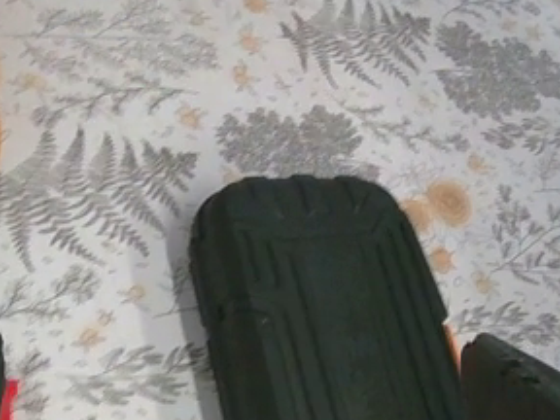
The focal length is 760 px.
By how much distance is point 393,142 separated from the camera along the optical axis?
60.4 centimetres

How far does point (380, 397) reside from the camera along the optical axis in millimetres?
415

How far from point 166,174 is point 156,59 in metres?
0.096

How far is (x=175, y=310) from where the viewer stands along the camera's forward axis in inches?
18.26

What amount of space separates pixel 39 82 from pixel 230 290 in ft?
0.665

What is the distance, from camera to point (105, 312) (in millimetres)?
445

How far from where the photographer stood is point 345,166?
1.878 feet

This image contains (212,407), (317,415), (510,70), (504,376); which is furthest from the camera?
(510,70)

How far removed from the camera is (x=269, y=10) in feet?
2.030

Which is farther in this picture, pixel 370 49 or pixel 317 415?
pixel 370 49

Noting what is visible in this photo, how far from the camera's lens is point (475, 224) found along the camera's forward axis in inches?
23.54

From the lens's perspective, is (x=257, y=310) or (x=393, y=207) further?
(x=393, y=207)

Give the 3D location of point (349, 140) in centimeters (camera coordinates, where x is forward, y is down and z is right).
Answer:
(58.6, -5.2, 5.2)

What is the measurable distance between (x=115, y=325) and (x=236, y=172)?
0.146 metres

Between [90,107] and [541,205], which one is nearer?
[90,107]

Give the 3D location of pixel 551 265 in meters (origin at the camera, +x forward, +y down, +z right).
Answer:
(0.609, 0.045, 0.216)

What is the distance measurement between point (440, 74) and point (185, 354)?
0.352 m

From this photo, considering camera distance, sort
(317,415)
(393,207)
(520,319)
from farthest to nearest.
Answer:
(520,319)
(393,207)
(317,415)

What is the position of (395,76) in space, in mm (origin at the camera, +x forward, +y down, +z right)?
(641, -110, 95)

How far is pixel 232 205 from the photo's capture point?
17.21 inches

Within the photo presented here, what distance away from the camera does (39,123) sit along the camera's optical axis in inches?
19.21

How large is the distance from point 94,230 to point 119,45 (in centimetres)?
15.0

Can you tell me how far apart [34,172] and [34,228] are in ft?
0.130
